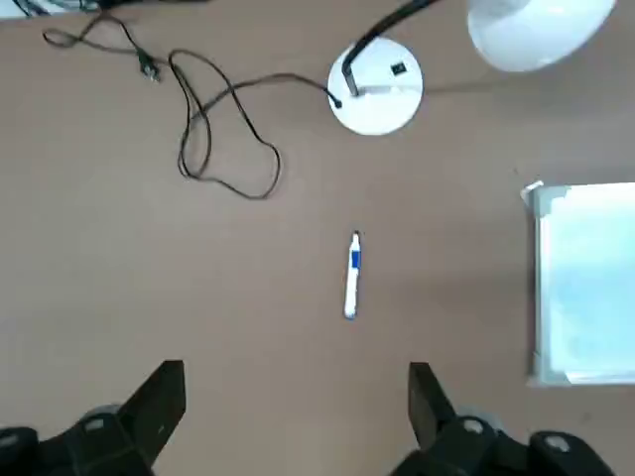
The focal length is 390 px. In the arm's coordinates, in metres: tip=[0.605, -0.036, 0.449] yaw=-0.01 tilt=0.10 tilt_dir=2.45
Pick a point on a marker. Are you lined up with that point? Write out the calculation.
Marker: at (355, 247)
Spot straight below the gripper: (340, 257)
Offset right in the image ~ 0.023 m
Offset up in the image ~ 0.016 m
Image right, in the arm's axes = (cos(yaw), sin(yaw)) = (cos(-0.01), sin(-0.01)) = (1.000, -0.010)
Image up, in the arm's axes = (-sin(yaw), cos(yaw)) = (0.010, 1.000)
Move = offset right * image right + offset up * image up = 0.023 * (1.000, -0.010) + 0.016 * (0.010, 1.000) = (0.023, 0.016) m
New position = tip + move = (0.605, -0.036) + (0.023, 0.016) = (0.628, -0.020) m
Distance to move = sqrt(0.023**2 + 0.016**2) = 0.028 m
Lined up (within 0.02 m)? 0.028 >= 0.02, so no
